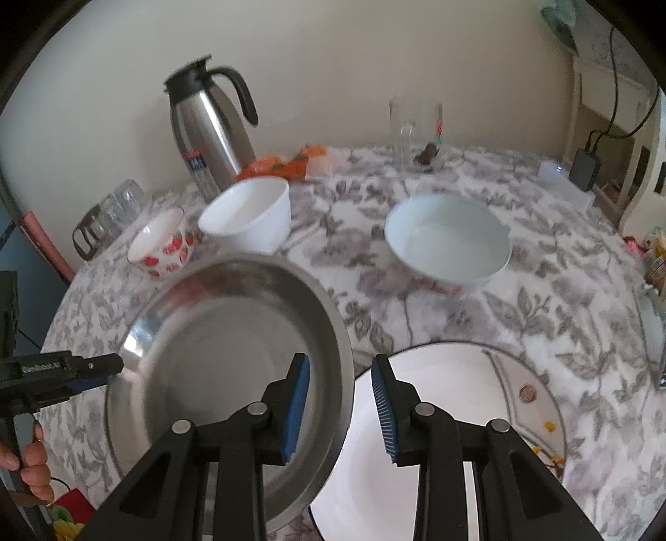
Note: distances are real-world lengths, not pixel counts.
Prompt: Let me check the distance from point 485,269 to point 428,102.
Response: approx. 0.292 m

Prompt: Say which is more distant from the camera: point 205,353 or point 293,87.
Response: point 293,87

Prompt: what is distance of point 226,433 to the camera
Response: approx. 0.064 m

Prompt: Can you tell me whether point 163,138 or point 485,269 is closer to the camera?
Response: point 485,269

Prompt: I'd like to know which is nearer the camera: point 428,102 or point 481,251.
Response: point 481,251

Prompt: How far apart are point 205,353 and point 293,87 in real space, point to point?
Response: approx. 0.496 m

